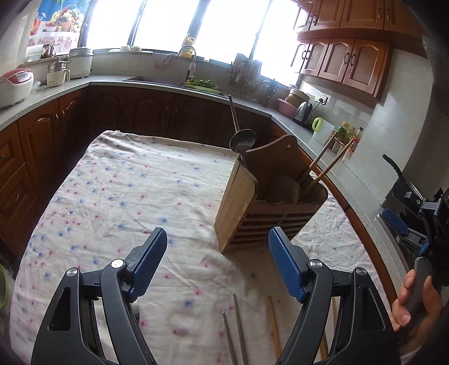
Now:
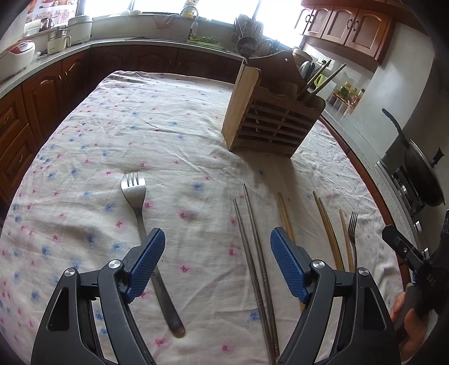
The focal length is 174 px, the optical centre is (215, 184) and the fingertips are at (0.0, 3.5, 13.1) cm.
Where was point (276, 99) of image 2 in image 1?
[274, 208]
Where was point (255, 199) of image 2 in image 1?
[244, 307]
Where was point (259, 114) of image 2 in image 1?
[254, 223]
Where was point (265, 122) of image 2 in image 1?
[261, 228]
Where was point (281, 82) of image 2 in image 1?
[280, 179]
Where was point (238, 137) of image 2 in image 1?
[231, 243]
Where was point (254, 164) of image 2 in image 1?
[246, 268]
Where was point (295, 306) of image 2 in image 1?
out of view
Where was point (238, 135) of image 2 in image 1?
[230, 242]
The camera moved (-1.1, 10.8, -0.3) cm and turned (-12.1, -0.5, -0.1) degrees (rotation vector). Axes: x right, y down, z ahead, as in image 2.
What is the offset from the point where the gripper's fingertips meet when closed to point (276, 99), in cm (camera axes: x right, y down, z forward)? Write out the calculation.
Match in image 1: (274, 208)
Lens distortion: too large to triangulate
Depth ≈ 21.6 cm
Right of the camera ≈ 8.7 cm
Down from the camera ≈ -12.1 cm
Offset = (right, down, depth) - fingertips = (8.7, -12.1, 21.6) - (0.0, 3.5, 13.1) = (8.7, -15.6, 8.5) cm
If I closed now, would that point be between the fingertips? no
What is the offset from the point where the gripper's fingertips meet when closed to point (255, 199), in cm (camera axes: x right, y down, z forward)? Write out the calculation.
Match in image 1: (244, 307)
Lens distortion: too large to triangulate
Depth ≈ 22.7 cm
Right of the camera = (x - centre x) * depth / focal length = (255 - 215) * 22.7 / 174 = 5.2 cm
Down from the camera = (y - centre y) * depth / focal length = (199 - 184) * 22.7 / 174 = 2.0 cm
Offset = (right, down, depth) - fingertips = (5.2, 2.0, 22.7) - (0.0, 3.5, 13.1) = (5.2, -1.5, 9.6) cm
If I closed now, would that point be between the fingertips? no
